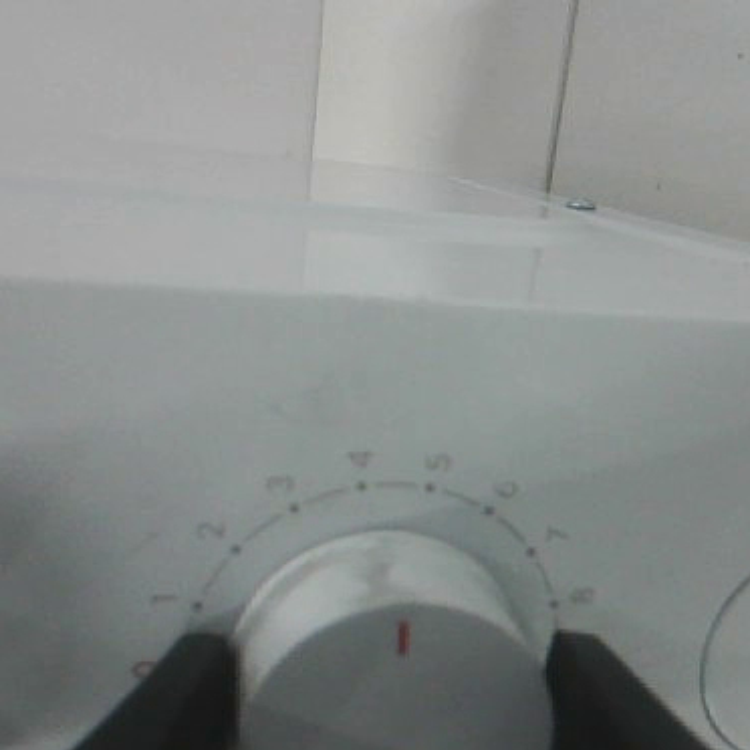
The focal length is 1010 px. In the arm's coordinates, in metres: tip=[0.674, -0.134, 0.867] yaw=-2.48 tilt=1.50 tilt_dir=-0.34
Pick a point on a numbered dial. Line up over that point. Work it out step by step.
Numbered dial: at (388, 716)
Spot straight below the gripper: (385, 709)
Gap right in the image ≈ 0.011 m
Gap up in the image ≈ -0.006 m
Image right, in the arm's axes = (cos(yaw), sin(yaw)) = (cos(-2.48), sin(-2.48)) = (-0.789, -0.614)
Image up, in the arm's axes = (-sin(yaw), cos(yaw)) = (0.614, -0.789)
Move = gap right × image right + gap up × image up = 0.011 × (-0.789, -0.614) + (-0.006) × (0.614, -0.789) = (-0.012, -0.002) m
New position = tip + move = (0.674, -0.134) + (-0.012, -0.002) = (0.662, -0.136) m
Distance to move = √((-0.012)² + (-0.002)²) = 0.012 m
Lined up already (within 0.02 m)? 0.012 < 0.02, so yes
